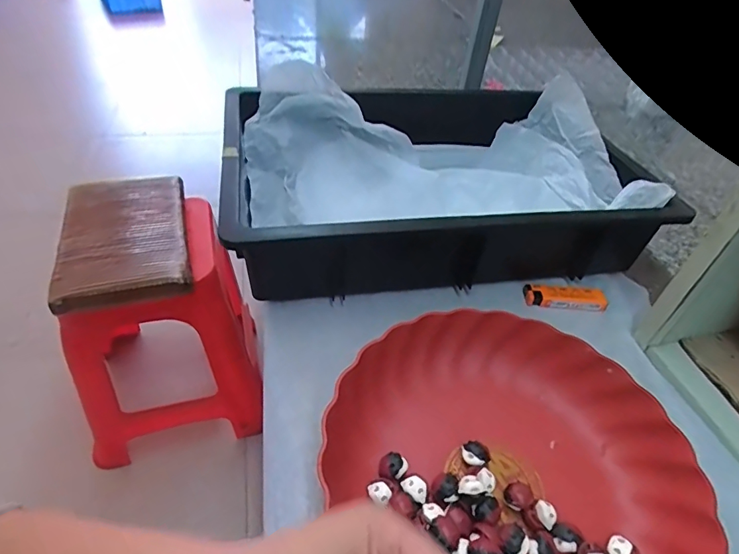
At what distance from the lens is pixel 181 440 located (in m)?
1.096

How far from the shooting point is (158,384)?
138.9 centimetres

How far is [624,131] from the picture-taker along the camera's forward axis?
0.822 m

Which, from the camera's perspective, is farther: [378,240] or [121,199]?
[121,199]

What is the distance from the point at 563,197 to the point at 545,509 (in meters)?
0.368

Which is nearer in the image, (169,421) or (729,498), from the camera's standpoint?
(729,498)

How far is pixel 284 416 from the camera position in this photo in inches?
14.15

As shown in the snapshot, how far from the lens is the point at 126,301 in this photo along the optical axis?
798 millimetres

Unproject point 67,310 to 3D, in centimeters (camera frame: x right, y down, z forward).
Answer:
(-50.2, 5.5, 77.2)

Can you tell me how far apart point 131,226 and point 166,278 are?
0.654 feet

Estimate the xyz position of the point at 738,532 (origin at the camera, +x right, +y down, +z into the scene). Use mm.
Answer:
(258, 179, 326)

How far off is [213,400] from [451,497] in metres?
0.883

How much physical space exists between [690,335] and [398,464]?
1.045 ft

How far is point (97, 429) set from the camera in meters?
1.032

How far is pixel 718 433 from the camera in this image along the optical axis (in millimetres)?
377

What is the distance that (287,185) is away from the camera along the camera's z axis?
552mm

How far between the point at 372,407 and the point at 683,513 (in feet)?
0.696

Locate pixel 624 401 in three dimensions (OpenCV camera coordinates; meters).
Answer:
(0.195, 0.096, 0.356)

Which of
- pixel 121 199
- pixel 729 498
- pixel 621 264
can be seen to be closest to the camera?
pixel 729 498

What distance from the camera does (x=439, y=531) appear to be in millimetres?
283

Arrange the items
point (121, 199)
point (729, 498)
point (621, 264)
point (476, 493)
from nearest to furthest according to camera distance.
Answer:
point (476, 493), point (729, 498), point (621, 264), point (121, 199)

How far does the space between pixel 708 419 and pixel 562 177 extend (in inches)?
12.07
